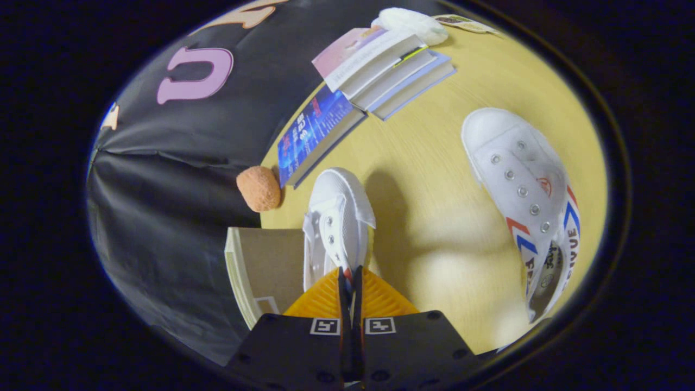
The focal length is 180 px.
What is the distance between the camera and the tabletop at column 434, row 228? I need it in inches. Tell me briefly.

Estimated at 7.9 inches.

What distance is there between the tabletop at column 434, row 228 and the surface at column 338, row 111? I need it in inches. Tell me briefly.

10.6 inches or so.

what depth is the surface at column 408, row 194 at
I need it in inches. Tell me briefly.

Roughly 8.9 inches from the viewpoint.

Which sits further from the lens, the surface at column 338, row 111 or the open storage box at column 259, row 271? Answer in a sentence.

The surface at column 338, row 111 sits farther back.

What's the distance to the surface at column 465, row 185 from the camera position? I need it in inches. Answer in a sentence.

I'd estimate 6.9 inches.

From the camera's point of view, how much farther is the surface at column 445, row 177 than the surface at column 481, row 197? I need it in inches. Answer in a sentence.

The surface at column 445, row 177 is 1.2 inches farther back.

